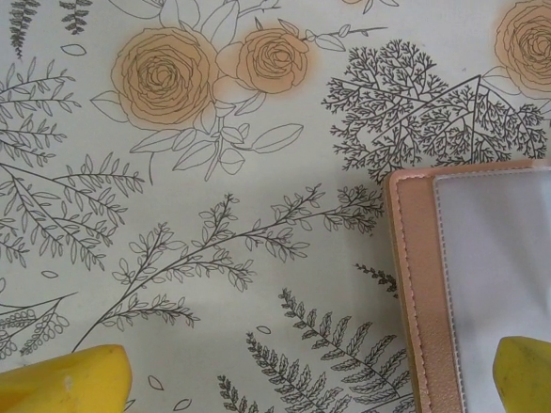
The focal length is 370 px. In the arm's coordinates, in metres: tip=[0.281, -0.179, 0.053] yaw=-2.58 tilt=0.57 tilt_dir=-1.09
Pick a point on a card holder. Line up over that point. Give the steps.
Card holder: at (498, 246)
Where the gripper would land: (304, 332)
Error right in the picture ~ 0.066 m
Error up in the picture ~ 0.029 m
Picture right, in the arm's axes = (cos(yaw), sin(yaw)) = (cos(-2.58), sin(-2.58)) = (-0.846, -0.533)
Picture up, in the arm's axes = (-sin(yaw), cos(yaw)) = (0.533, -0.846)
Move = error right * picture right + error up * picture up = 0.066 * (-0.846, -0.533) + 0.029 * (0.533, -0.846) = (-0.040, -0.060) m
Goal = tip + move = (0.281, -0.179) + (-0.040, -0.060) = (0.241, -0.239) m
Length of the move = sqrt((-0.040)**2 + (-0.060)**2) = 0.072 m
Lined up already (within 0.02 m)? 0.072 >= 0.02, so no
